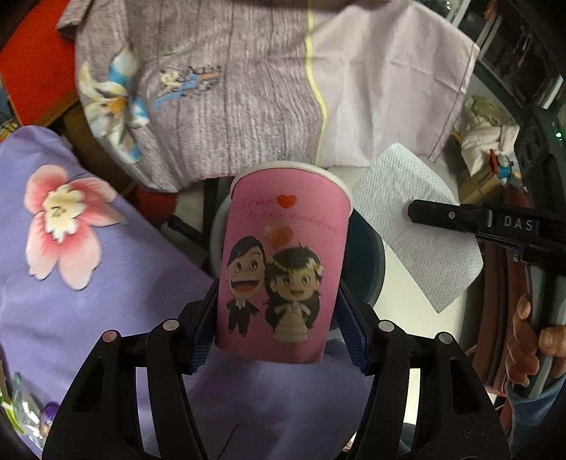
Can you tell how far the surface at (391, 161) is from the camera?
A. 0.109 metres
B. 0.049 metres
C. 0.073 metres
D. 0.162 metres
D
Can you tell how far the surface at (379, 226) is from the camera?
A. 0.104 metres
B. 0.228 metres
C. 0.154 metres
C
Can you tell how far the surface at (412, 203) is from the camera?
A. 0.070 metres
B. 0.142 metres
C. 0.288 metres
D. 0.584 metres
B
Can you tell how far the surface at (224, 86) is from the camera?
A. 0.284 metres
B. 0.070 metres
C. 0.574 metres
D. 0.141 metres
A
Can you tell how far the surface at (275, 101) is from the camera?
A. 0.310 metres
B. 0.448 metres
A
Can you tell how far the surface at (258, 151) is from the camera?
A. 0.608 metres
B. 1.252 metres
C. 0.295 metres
C
